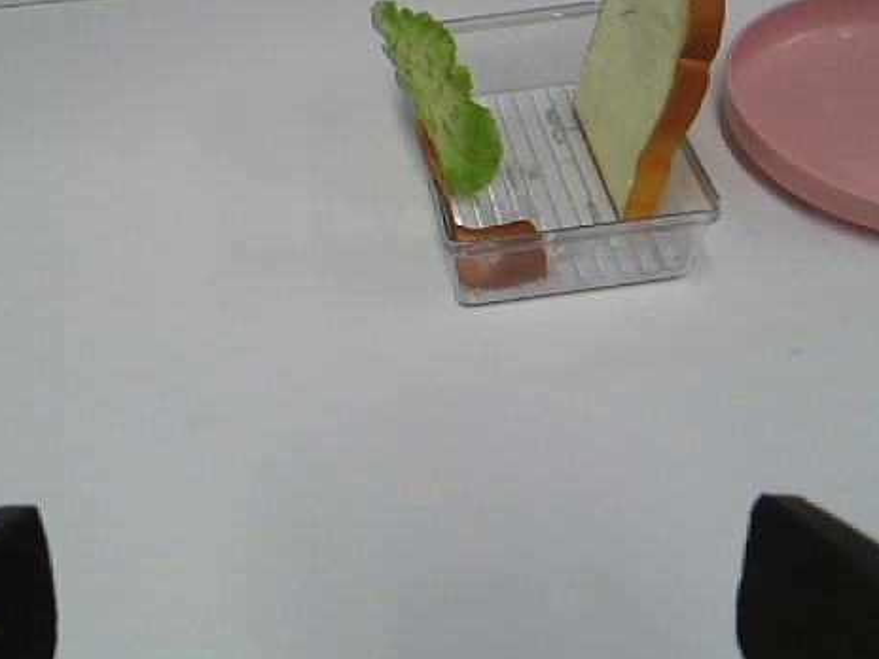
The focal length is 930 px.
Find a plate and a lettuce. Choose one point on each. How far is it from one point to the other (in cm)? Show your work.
Plate: pixel (862, 91), depth ≈ 56.5 cm
Lettuce: pixel (421, 48), depth ≈ 49.8 cm
Gap in the image plane ≈ 26.6 cm
Depth gap = 56.5 − 49.8 = 6.7 cm
Total distance = √(gap in the image plane² + depth gap²) = √(26.6² + 6.7²) = 27.4 cm
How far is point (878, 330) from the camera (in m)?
0.454
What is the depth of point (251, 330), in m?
0.468
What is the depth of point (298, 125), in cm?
57.4
